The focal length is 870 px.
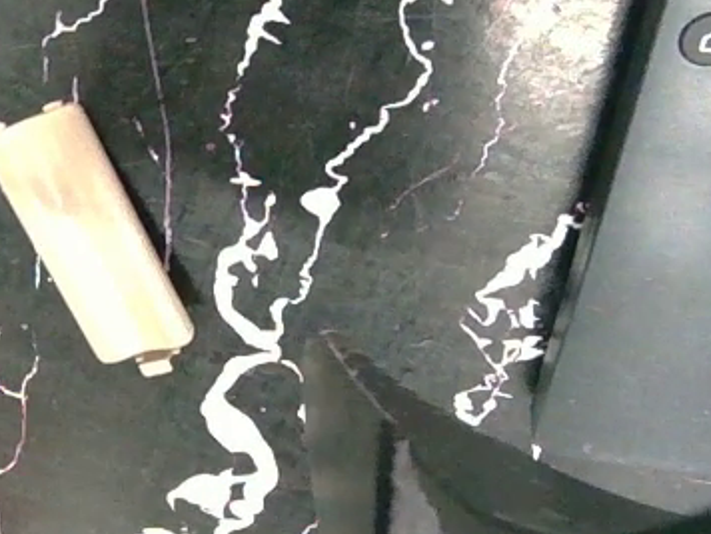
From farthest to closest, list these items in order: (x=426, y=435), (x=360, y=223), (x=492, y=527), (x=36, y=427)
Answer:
(x=36, y=427) → (x=360, y=223) → (x=426, y=435) → (x=492, y=527)

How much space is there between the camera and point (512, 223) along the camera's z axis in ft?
0.55

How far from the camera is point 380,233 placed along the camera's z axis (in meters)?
0.17

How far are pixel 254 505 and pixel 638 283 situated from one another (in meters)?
0.12

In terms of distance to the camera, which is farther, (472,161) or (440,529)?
(472,161)

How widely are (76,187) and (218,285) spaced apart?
1.50 inches

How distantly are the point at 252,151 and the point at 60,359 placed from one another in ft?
0.25

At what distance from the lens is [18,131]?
0.503 feet

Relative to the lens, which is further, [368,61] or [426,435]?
[368,61]

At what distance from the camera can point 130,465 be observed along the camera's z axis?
221 mm

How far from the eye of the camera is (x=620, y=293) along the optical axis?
163 mm

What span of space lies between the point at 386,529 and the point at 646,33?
0.285 ft

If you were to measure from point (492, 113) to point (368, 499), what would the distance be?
0.08 metres

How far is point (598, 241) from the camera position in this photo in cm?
15.6

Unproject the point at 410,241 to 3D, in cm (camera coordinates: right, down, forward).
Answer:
(1.0, -0.5, 17.2)

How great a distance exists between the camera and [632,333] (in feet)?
0.55

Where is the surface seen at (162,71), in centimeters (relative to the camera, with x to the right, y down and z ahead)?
(-3.5, -3.5, 15.1)

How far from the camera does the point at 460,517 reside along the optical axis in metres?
0.07

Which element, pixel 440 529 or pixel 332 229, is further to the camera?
pixel 332 229

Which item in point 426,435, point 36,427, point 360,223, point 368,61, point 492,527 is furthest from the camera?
point 36,427

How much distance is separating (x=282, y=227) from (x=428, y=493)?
0.324ft

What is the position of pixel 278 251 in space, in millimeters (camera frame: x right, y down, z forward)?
(-16, -3, 175)

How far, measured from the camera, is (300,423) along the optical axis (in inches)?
8.14
